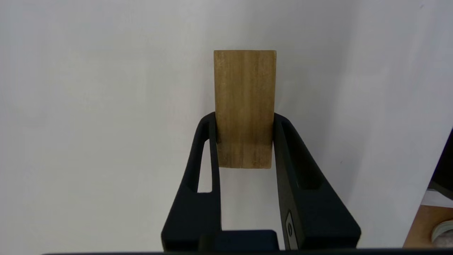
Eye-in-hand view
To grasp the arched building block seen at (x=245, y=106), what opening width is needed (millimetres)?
Looks like 28 mm.
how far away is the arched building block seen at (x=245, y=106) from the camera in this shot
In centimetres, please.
Estimated at 10.7 cm.
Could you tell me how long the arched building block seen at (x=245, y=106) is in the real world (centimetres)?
It measures roughly 5.7 cm.
